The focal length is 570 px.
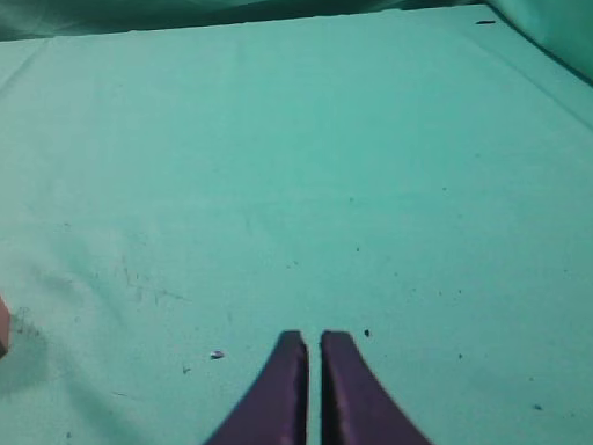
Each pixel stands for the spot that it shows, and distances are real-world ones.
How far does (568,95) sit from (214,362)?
1.044ft

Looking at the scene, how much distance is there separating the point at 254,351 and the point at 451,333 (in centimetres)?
8.9

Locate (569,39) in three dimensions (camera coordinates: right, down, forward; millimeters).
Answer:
(215, -144, 441)

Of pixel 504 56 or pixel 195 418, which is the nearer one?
pixel 195 418

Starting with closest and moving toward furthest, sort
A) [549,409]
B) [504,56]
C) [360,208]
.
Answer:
[549,409] → [360,208] → [504,56]

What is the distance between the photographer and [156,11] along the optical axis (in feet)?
1.716

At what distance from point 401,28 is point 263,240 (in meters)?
0.282

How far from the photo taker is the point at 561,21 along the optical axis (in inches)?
17.58

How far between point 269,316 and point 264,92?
0.216 meters

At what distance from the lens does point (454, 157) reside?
35.9 cm

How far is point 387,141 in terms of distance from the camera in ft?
1.231

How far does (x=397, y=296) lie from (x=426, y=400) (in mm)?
57

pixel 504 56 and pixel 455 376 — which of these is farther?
pixel 504 56

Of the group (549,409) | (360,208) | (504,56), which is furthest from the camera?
(504,56)

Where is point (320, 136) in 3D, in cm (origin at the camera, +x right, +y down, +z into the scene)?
(1.6, -5.9, 38.4)

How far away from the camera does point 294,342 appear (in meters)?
0.108

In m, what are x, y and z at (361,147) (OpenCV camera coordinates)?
(0.043, -0.049, 0.371)

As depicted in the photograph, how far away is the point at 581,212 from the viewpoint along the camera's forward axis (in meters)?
0.315

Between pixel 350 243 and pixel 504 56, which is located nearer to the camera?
pixel 350 243

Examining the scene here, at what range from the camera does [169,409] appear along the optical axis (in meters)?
0.235

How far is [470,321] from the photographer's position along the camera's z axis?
0.262 metres

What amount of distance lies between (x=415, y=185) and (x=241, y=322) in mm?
139

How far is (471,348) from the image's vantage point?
25.1 centimetres
